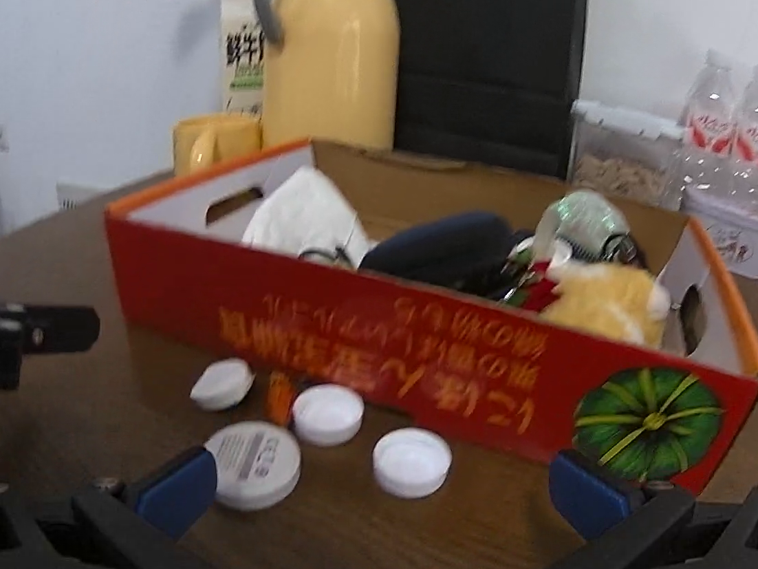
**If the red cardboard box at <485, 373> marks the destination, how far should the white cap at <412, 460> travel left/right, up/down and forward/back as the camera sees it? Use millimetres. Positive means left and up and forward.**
-28, 34, -1

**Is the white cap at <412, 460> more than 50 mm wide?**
no

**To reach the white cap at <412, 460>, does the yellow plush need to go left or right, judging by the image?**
left

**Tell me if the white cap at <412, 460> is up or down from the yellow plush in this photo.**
down

